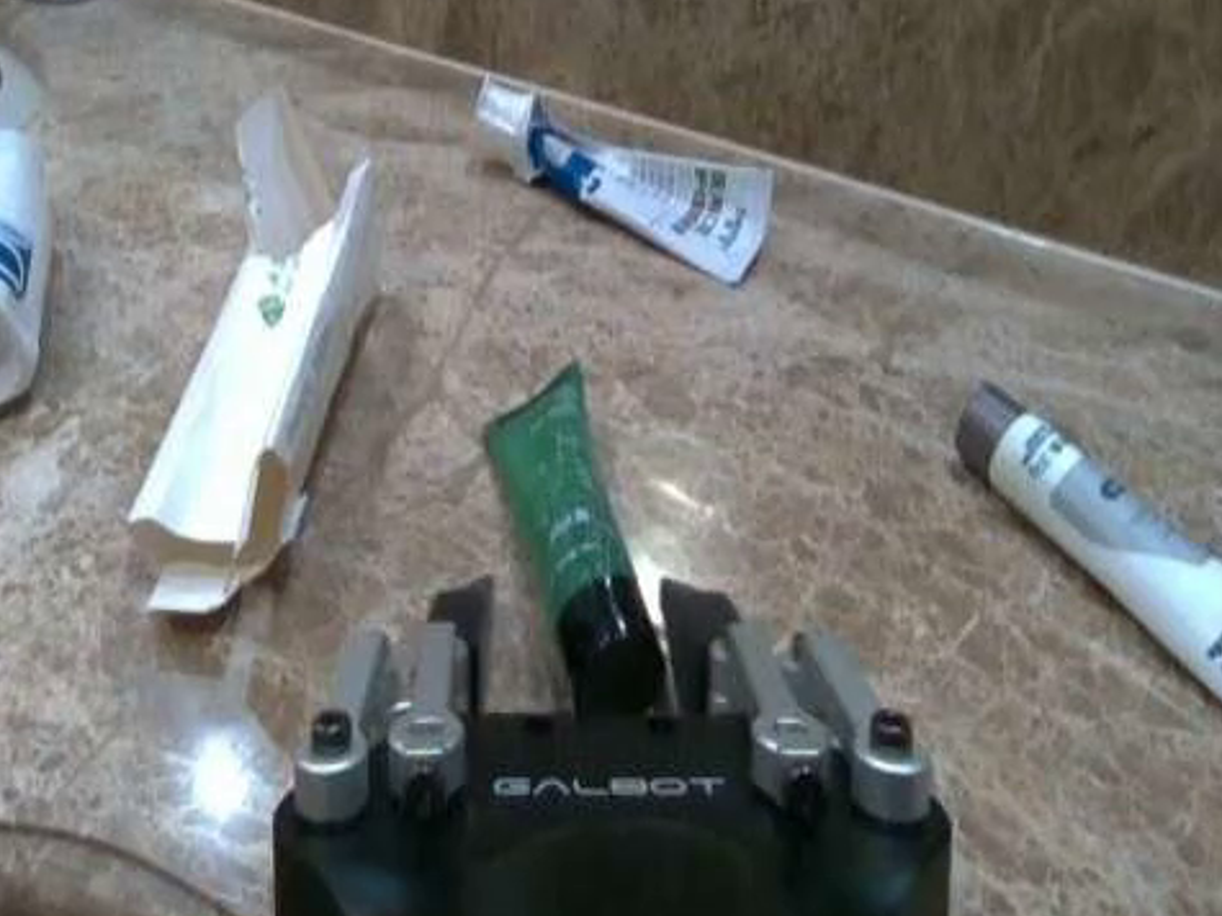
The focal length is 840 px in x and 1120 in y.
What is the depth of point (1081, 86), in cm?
35.2
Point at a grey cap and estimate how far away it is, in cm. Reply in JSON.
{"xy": [989, 410], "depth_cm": 26.9}
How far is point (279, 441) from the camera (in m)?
0.222
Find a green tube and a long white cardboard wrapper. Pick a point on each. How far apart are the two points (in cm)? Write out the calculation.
Green tube: pixel (538, 441), depth ≈ 25.2 cm
Long white cardboard wrapper: pixel (217, 505), depth ≈ 23.7 cm
Difference in the image plane ≈ 9.2 cm
Depth difference = 25.2 − 23.7 = 1.5 cm
Straight-line distance = √(difference in the image plane² + depth difference²) = √(9.2² + 1.5²) = 9.3 cm
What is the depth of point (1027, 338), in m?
0.327
